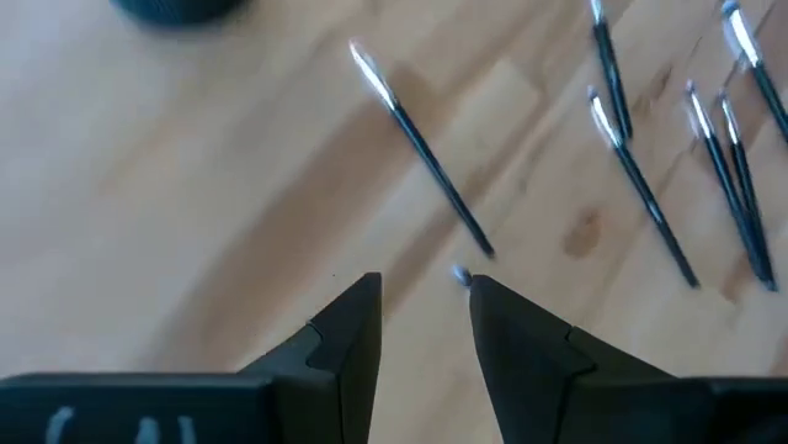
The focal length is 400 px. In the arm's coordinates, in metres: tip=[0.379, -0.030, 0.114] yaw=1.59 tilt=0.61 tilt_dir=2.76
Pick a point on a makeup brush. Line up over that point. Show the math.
Makeup brush: at (362, 59)
Going straight down, the gripper lands at: (364, 302)
Error right in the image ≈ -0.004 m
Error up in the image ≈ 0.135 m
Image right, in the arm's axes = (cos(yaw), sin(yaw)) = (cos(1.59), sin(1.59)) = (-0.019, 1.000)
Image up, in the arm's axes = (-sin(yaw), cos(yaw)) = (-1.000, -0.019)
Move = error right × image right + error up × image up = -0.004 × (-0.019, 1.000) + 0.135 × (-1.000, -0.019) = (-0.135, -0.007) m
Goal = tip + move = (0.379, -0.030) + (-0.135, -0.007) = (0.244, -0.037) m
Distance to move = √((-0.135)² + (-0.007)²) = 0.135 m
Lined up before the move (within 0.02 m)? 0.135 ≥ 0.02, so no
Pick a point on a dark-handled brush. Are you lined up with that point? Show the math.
Dark-handled brush: at (617, 141)
Going straight down, the gripper lands at: (364, 302)
Error right in the image ≈ 0.161 m
Error up in the image ≈ 0.101 m
Image right, in the arm's axes = (cos(yaw), sin(yaw)) = (cos(1.59), sin(1.59)) = (-0.019, 1.000)
Image up, in the arm's axes = (-sin(yaw), cos(yaw)) = (-1.000, -0.019)
Move = error right × image right + error up × image up = 0.161 × (-0.019, 1.000) + 0.101 × (-1.000, -0.019) = (-0.104, 0.159) m
Goal = tip + move = (0.379, -0.030) + (-0.104, 0.159) = (0.275, 0.129) m
Distance to move = √((-0.104)² + 0.159²) = 0.190 m
Lined up (within 0.02 m)? 0.190 ≥ 0.02, so no
